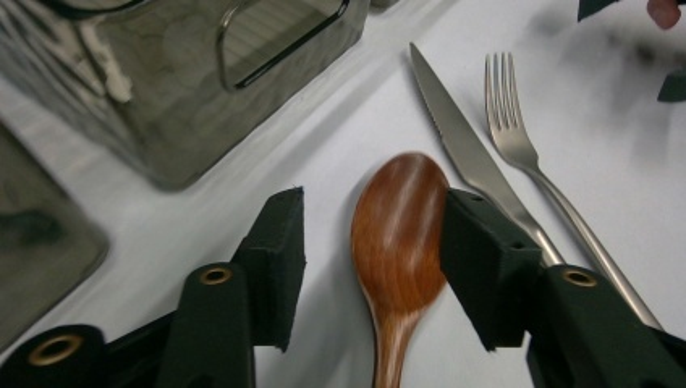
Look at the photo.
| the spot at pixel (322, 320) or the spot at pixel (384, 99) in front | the spot at pixel (322, 320) |
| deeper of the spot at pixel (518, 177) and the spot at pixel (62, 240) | the spot at pixel (518, 177) |
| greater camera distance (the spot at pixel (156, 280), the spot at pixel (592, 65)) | the spot at pixel (592, 65) |
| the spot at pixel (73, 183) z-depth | 14cm |
